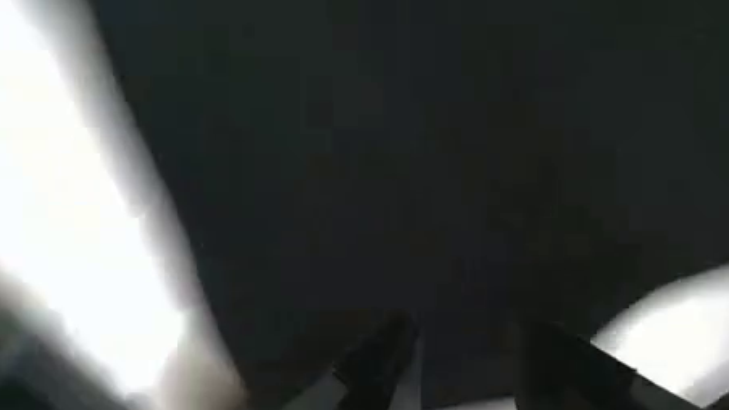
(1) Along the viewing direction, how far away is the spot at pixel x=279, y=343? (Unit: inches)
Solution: approx. 6.7 in
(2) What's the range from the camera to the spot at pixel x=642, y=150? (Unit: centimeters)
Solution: approx. 15.1 cm
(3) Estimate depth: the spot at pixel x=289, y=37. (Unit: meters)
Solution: approx. 0.148 m
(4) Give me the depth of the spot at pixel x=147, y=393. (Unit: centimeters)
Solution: approx. 18.4 cm
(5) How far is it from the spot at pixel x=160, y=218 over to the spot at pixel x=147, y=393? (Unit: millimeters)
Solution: approx. 65 mm
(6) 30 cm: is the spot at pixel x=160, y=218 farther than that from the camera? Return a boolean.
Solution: false
